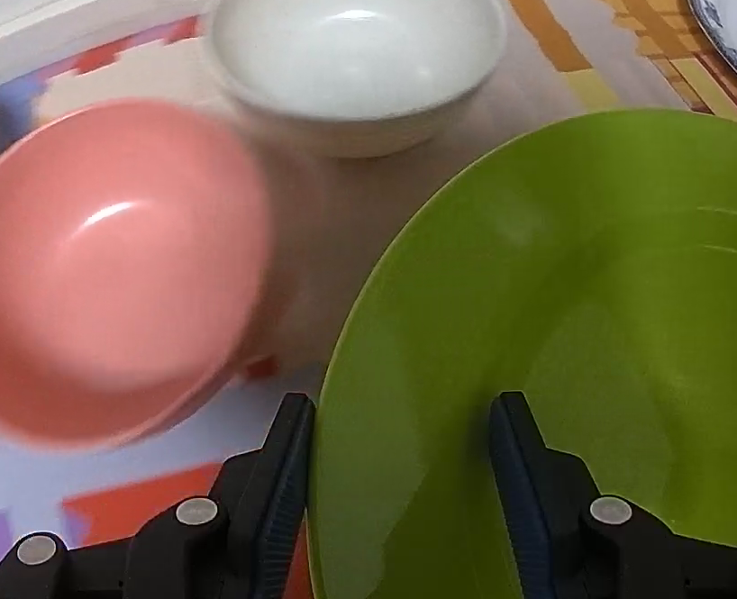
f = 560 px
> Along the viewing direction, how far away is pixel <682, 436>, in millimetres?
That's 127 millimetres.
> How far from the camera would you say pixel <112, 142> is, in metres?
0.184 metres.
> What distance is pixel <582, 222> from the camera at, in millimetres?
Looks like 133 millimetres.
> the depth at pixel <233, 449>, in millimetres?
That's 180 millimetres.
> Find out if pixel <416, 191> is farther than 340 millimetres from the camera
Nope.
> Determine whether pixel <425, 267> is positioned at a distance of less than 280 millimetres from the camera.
Yep.
